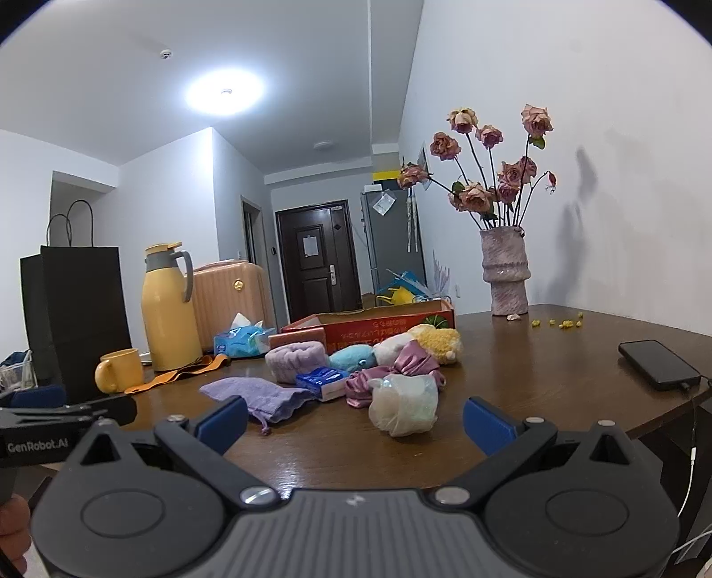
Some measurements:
Pixel (x=600, y=297) lies at roughly 26.5 in from the camera.
Measured from the camera, the farther of pixel (x=302, y=435) and pixel (x=153, y=395) is pixel (x=153, y=395).
Pixel (x=329, y=54) appears at a camera distance of 77.8 in.
The straight-line distance between pixel (x=221, y=231) and pixel (x=329, y=54) is 77.7 in.
The segment joining pixel (x=395, y=164) and pixel (x=304, y=498) has a length of 167.9 in.
Relative to the camera, pixel (x=221, y=231) is deeper than pixel (x=304, y=498) by 117.3 in.
The distance from the camera to pixel (x=395, y=164) is 149.3 in.
